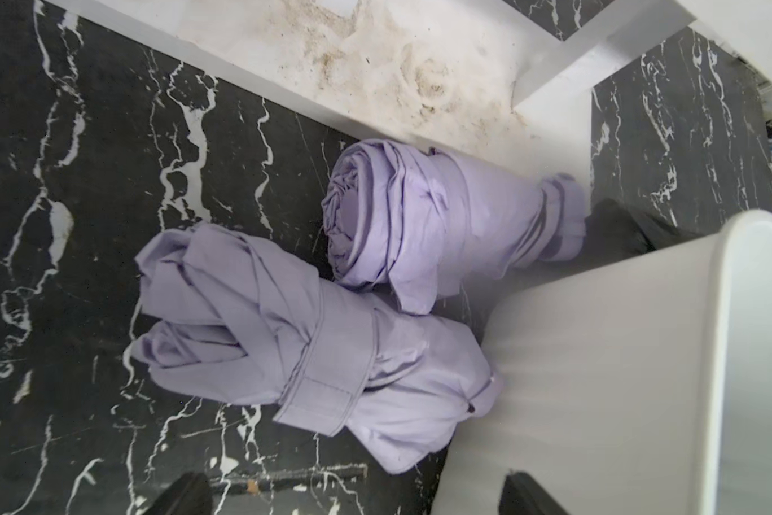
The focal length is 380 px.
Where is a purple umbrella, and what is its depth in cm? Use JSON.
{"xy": [263, 335], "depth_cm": 14.3}
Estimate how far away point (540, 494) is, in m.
0.082
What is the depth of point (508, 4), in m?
0.321
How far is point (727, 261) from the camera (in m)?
0.126
